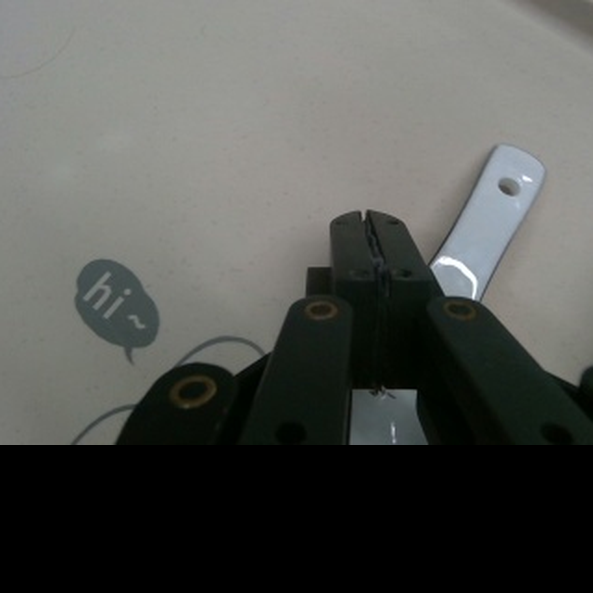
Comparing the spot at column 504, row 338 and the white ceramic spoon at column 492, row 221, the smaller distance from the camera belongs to the spot at column 504, row 338.
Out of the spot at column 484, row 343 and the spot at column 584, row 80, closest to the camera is the spot at column 484, row 343.
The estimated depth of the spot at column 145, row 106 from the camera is 14.8 centimetres.
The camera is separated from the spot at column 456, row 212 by 12.1 centimetres.
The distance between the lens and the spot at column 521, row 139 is 12.8 centimetres.
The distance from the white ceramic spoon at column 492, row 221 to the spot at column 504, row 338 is 6.8 centimetres.
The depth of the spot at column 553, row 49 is 13.9 centimetres.
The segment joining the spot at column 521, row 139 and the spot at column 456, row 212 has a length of 3.5 centimetres.
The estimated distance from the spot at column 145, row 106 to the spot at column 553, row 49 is 14.9 centimetres.
